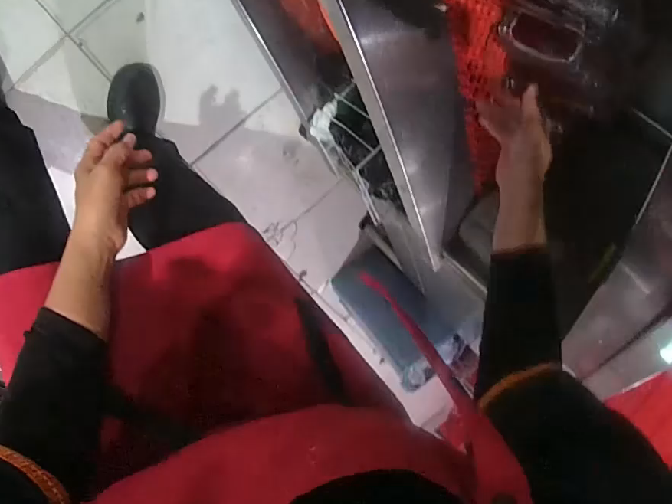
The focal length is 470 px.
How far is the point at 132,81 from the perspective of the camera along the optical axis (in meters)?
0.735

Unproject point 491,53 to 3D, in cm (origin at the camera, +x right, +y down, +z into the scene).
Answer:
(19.7, -23.5, 52.1)

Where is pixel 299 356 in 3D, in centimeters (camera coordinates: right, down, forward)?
(-3.6, 10.9, 48.1)

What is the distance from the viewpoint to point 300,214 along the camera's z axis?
1326 mm

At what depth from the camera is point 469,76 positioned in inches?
20.63

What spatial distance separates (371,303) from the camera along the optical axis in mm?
1820

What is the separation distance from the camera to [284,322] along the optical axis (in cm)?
48.3

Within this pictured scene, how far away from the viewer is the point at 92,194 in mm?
370

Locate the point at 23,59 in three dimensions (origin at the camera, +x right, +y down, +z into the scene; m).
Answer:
(-0.499, -0.294, 0.588)

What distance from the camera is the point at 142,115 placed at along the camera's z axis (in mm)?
778

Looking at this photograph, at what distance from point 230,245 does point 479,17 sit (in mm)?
375

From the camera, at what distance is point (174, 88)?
806 mm

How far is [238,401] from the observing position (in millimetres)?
465

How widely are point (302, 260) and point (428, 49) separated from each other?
106.5 cm

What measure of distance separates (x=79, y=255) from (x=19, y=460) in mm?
193

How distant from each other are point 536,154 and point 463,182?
24.5cm
